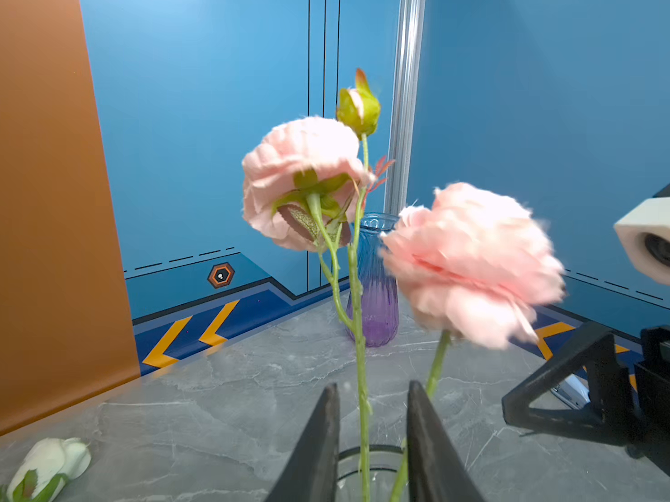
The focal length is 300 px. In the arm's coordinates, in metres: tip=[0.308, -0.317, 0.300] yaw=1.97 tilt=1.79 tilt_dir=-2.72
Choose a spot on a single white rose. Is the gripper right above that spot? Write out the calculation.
Single white rose: pixel (52, 464)
Going straight down, the gripper lands: below the image
Gap right in the image ≈ -0.310 m
Gap up in the image ≈ 0.166 m
Image right, in the arm's axes = (cos(yaw), sin(yaw)) = (cos(1.97), sin(1.97)) = (-0.389, 0.921)
Image up, in the arm's axes = (-sin(yaw), cos(yaw)) = (-0.921, -0.389)
Move = gap right × image right + gap up × image up = -0.310 × (-0.389, 0.921) + 0.166 × (-0.921, -0.389) = (-0.032, -0.350) m
New position = tip + move = (0.308, -0.317) + (-0.032, -0.350) = (0.276, -0.667) m
Distance to move = √((-0.032)² + (-0.350)²) = 0.351 m
Lined up (within 0.02 m)? 0.351 ≥ 0.02, so no
